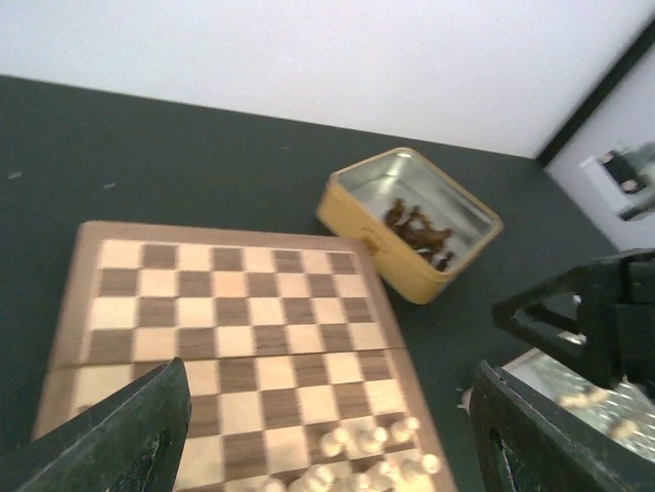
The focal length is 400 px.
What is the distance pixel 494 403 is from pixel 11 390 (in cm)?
33.2

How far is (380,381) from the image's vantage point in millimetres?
353

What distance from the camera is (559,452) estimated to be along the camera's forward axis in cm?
5.9

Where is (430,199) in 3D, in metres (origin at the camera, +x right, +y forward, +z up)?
(0.152, 0.601, 0.074)

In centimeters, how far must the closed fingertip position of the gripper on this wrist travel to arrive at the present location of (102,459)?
4.9

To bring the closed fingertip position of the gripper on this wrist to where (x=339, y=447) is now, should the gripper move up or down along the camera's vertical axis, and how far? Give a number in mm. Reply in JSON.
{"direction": "down", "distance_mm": 114}

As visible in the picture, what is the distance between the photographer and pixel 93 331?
300 millimetres

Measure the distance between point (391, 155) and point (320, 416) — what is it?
39.2 centimetres

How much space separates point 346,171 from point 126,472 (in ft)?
1.520

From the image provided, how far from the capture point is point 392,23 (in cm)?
60.3

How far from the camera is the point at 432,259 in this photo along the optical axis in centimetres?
50.7

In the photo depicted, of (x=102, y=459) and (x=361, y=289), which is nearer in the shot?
(x=102, y=459)

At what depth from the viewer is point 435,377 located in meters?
0.406

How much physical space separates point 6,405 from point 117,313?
89mm

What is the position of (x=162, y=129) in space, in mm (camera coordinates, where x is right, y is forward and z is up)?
(-221, 529, 158)

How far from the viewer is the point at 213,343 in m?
0.325

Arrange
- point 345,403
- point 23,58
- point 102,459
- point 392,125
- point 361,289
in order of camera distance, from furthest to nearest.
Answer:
point 392,125
point 23,58
point 361,289
point 345,403
point 102,459

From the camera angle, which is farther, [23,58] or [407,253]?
[23,58]

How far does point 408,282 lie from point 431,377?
0.346 feet

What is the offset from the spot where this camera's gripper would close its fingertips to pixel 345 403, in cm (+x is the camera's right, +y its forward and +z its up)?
(1.3, 23.3, -9.4)

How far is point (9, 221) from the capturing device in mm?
365

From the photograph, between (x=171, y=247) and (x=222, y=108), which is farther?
(x=222, y=108)

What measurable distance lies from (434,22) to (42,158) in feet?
1.873

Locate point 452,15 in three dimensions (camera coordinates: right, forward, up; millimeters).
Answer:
(193, 620, 363)

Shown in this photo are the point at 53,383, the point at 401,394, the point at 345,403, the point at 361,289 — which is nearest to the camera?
the point at 53,383

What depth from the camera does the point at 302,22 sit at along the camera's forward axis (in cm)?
56.9

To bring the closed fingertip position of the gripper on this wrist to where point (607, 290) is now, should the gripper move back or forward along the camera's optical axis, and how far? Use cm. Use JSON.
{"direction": "forward", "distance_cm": 10.9}
